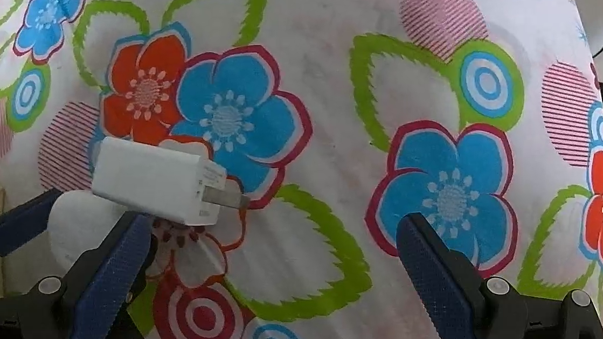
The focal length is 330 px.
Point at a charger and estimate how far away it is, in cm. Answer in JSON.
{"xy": [173, 185], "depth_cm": 11.5}
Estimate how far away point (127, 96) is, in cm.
17.0
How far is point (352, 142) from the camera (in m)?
0.147
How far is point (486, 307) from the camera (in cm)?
6.0
